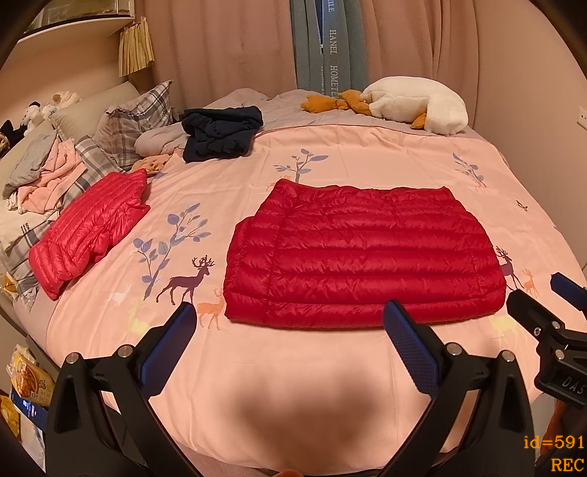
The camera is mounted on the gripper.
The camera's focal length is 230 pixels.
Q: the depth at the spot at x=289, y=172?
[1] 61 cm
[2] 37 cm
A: [1]
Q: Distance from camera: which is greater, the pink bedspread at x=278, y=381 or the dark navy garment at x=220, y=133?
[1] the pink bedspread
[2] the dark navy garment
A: [2]
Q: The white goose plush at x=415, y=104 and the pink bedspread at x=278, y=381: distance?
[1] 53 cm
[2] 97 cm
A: [2]
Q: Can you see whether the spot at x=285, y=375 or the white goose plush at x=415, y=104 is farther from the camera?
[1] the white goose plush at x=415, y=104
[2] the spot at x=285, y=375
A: [1]
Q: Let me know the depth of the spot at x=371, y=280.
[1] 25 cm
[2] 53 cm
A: [1]
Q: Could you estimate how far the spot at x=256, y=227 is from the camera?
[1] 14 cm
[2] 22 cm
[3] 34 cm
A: [3]
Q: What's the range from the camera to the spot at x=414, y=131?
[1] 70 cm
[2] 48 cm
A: [1]
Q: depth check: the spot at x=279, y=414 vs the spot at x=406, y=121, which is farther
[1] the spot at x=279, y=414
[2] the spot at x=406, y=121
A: [2]
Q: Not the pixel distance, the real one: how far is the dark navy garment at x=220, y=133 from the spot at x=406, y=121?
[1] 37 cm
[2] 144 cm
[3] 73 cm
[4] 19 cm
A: [3]
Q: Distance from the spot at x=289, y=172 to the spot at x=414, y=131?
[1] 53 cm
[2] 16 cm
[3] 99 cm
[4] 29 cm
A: [1]
